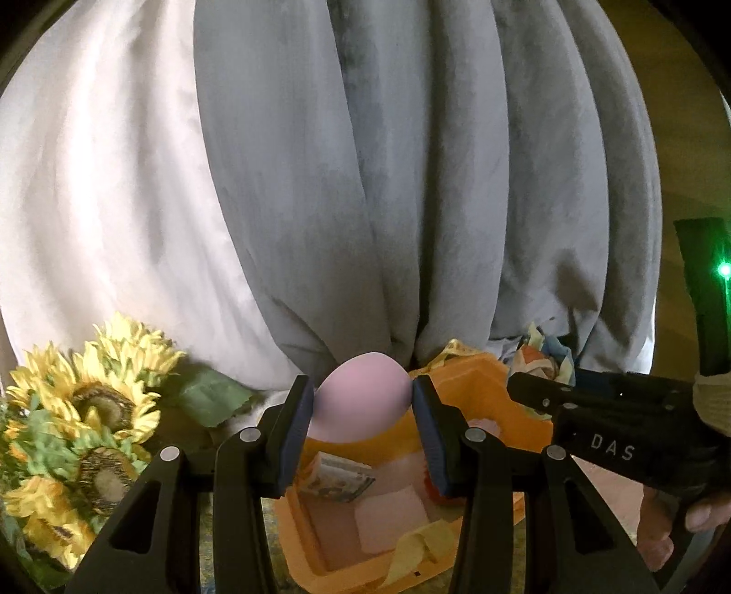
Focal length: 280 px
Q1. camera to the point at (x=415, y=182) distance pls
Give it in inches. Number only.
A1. 11.0

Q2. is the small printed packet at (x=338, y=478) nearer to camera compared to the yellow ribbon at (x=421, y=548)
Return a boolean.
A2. false

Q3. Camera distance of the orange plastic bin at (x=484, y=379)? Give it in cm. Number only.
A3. 33.6

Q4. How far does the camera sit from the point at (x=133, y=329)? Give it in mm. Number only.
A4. 196

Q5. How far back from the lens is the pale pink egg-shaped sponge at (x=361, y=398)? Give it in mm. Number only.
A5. 115

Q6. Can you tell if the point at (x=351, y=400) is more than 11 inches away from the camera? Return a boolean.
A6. false

